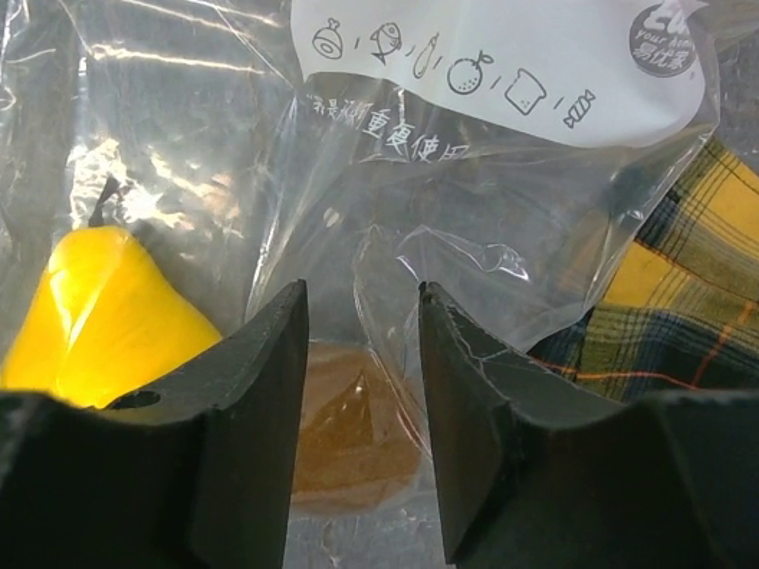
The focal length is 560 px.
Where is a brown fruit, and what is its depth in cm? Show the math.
Pixel: (348, 433)
Endpoints: (352, 511), (370, 355)
Size in the image = sqrt((370 - 352)**2 + (511 - 355)**2) = 157 px
Physical size ~ 5.4 cm
Depth = focal length * physical size / size in the image = 560 * 5.4 / 157 = 19.3 cm
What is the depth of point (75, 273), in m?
0.18
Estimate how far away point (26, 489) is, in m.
0.03
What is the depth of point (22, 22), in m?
0.20
